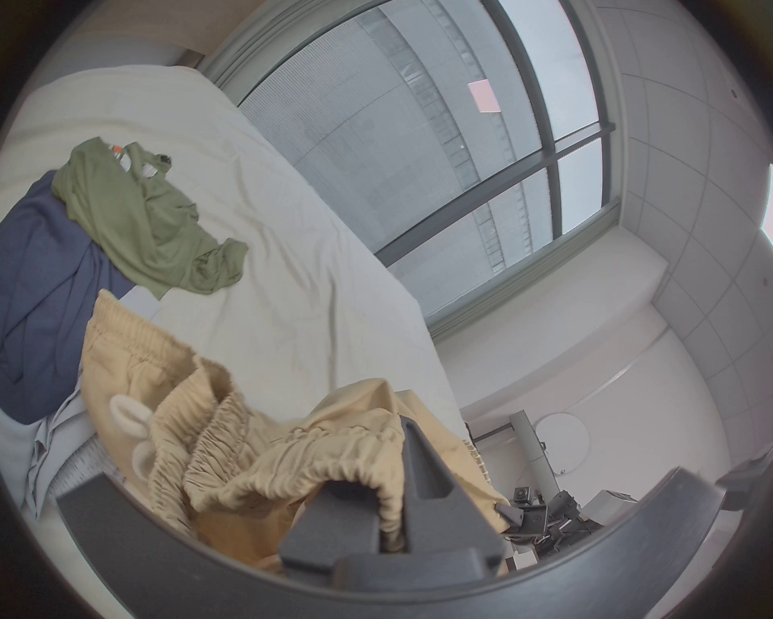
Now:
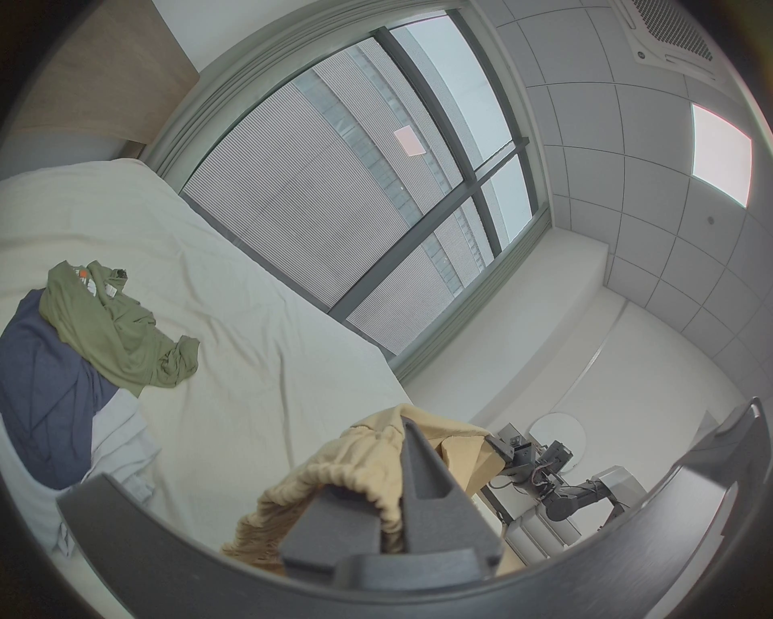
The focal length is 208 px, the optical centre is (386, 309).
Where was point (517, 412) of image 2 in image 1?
[532, 401]
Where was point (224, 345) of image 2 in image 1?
[275, 259]
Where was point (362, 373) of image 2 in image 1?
[403, 323]
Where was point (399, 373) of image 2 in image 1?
[430, 332]
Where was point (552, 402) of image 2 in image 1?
[569, 403]
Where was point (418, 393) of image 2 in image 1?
[443, 356]
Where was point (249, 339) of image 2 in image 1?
[301, 259]
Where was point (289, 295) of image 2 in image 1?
[341, 227]
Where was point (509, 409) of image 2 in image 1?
[525, 396]
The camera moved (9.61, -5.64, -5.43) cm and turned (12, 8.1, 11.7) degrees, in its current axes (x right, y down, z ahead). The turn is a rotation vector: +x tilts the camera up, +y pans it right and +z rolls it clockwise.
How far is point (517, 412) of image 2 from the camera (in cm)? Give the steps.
Same point in image 1: (532, 401)
Lens distortion: too large to triangulate
Estimated depth ~ 200.5 cm
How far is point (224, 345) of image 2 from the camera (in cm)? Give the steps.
Same point in image 1: (275, 259)
Lens distortion: too large to triangulate
Estimated depth ~ 42.3 cm
